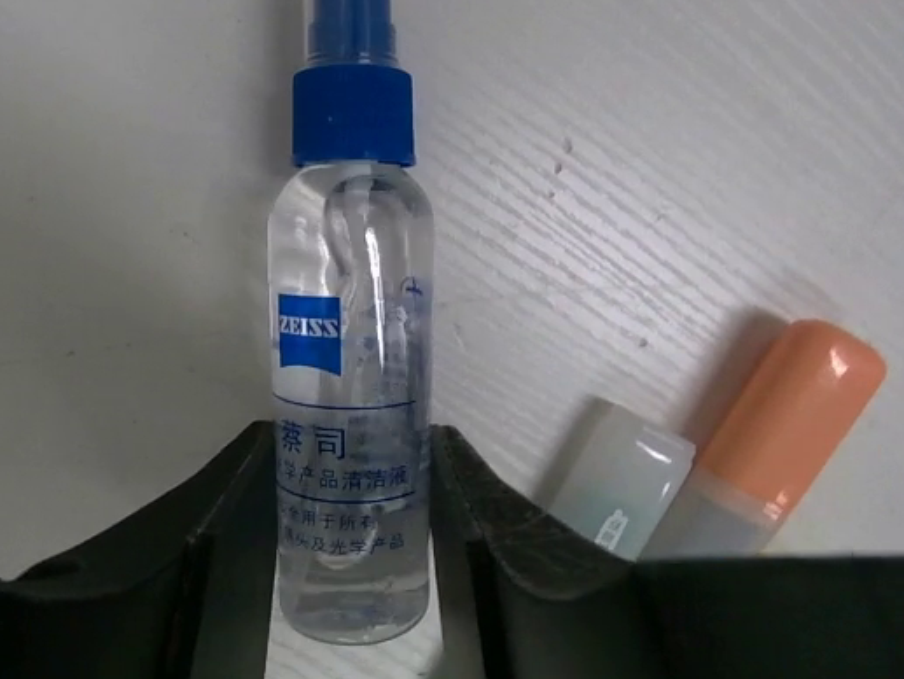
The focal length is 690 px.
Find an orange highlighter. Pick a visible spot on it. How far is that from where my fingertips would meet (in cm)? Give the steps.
Where the fingertips would meet: at (355, 438), depth ≈ 14.9 cm
Orange highlighter: at (819, 375), depth ≈ 14.5 cm
Ahead = object depth − fingertip depth = 14.5 − 14.9 = -0.4 cm
Right of the fingertips ≈ 9.9 cm
Down from the fingertips ≈ -1.4 cm
Total distance = √(ahead² + right² + down²) = √((-0.4)² + 9.9² + (-1.4)²) = 10.0 cm
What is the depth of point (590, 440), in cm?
15.9
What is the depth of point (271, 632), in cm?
16.1
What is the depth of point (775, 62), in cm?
14.8
